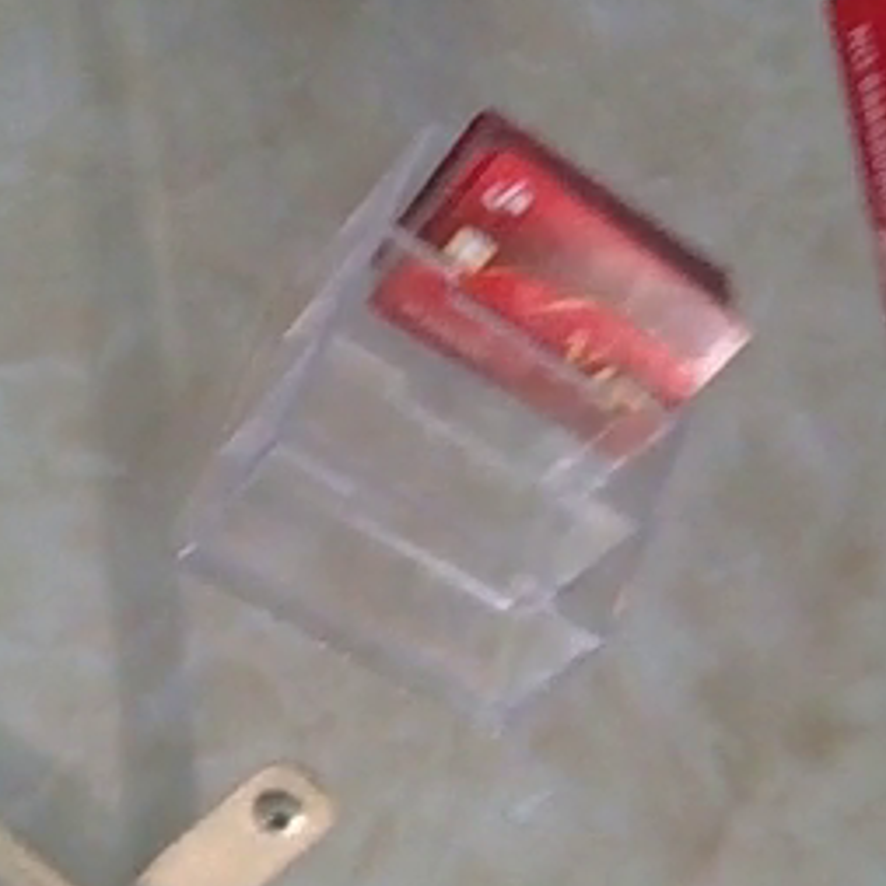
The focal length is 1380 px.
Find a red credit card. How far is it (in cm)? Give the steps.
Position in the image: (551, 288)
Edges: (417, 196), (692, 390)
Apparent size = √((692 - 417)² + (390 - 196)²) = 337 px
Physical size ≈ 9.2 cm
Depth = focal length · physical size / apparent size = 1380 · 9.2 / 337 = 37.7 cm
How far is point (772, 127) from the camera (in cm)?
55.0
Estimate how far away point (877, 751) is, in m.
0.450
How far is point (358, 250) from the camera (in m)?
0.416
